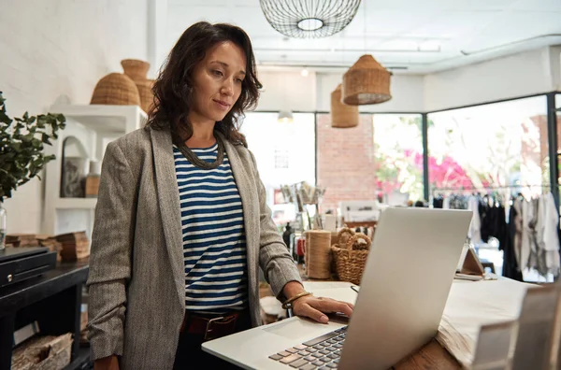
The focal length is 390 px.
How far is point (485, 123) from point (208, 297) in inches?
264

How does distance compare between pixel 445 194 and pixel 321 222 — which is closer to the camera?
pixel 321 222

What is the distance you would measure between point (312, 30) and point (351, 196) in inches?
173

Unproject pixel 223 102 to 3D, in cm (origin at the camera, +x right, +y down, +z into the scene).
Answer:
(-16, -24, 113)

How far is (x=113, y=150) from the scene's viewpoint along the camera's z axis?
996 millimetres

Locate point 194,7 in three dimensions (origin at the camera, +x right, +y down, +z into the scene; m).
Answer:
(-1.05, -2.16, 4.72)

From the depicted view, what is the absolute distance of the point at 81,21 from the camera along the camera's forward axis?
245cm

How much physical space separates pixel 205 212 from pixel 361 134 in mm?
6305

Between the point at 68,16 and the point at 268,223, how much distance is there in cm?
190

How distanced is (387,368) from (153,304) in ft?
1.92

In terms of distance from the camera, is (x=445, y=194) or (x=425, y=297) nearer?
(x=425, y=297)

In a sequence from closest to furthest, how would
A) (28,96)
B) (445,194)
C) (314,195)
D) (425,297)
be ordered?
(425,297) < (28,96) < (314,195) < (445,194)

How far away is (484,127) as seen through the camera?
257 inches

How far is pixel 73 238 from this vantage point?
1.79m

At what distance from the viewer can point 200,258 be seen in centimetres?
102

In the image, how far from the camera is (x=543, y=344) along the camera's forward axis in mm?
295

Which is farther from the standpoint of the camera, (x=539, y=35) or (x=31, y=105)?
(x=539, y=35)

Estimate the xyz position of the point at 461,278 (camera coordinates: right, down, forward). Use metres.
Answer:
(0.66, 0.34, 1.43)

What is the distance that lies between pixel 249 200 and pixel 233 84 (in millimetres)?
340

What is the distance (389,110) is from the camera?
7047 millimetres

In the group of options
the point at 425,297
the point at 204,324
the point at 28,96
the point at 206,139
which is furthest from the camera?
the point at 28,96

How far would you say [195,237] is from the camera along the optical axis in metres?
1.02

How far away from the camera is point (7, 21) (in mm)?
1653
